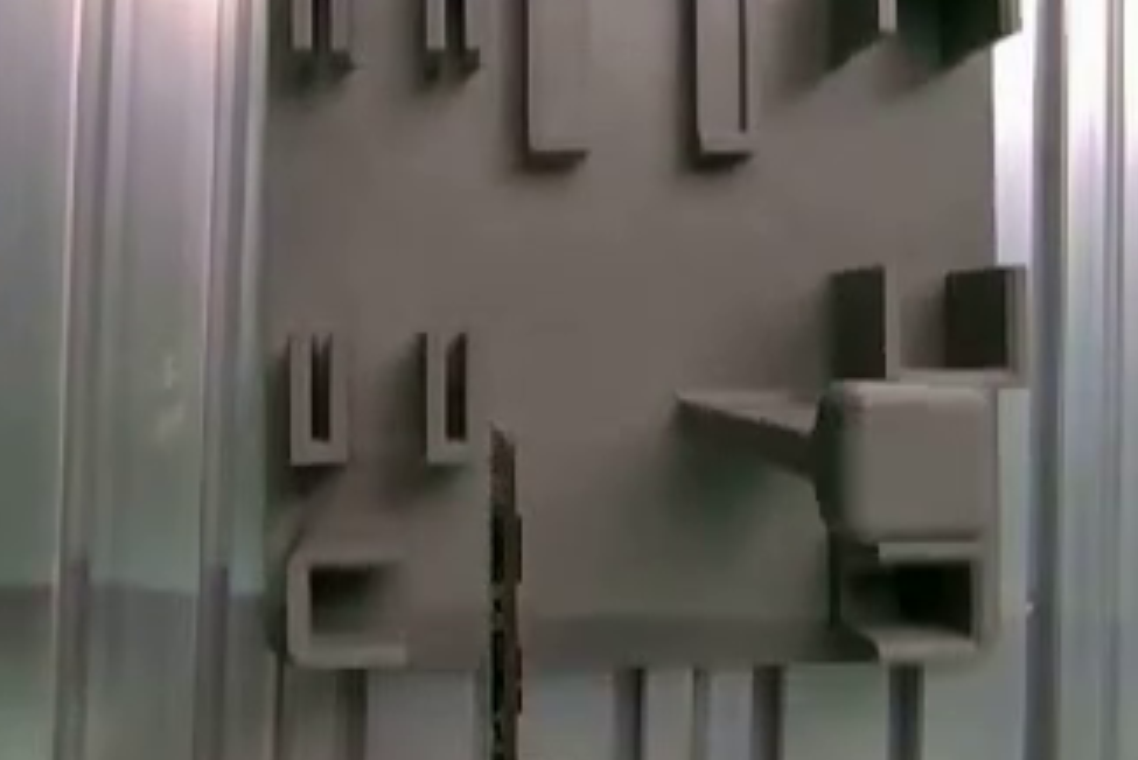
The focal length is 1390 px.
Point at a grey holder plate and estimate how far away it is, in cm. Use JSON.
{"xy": [628, 173], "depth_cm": 39.3}
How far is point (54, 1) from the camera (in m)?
0.398
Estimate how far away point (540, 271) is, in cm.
39.2
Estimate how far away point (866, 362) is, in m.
0.368
